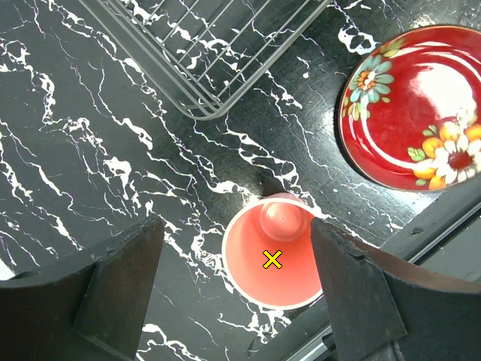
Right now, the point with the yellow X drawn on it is 16.4 centimeters from the gripper tips.
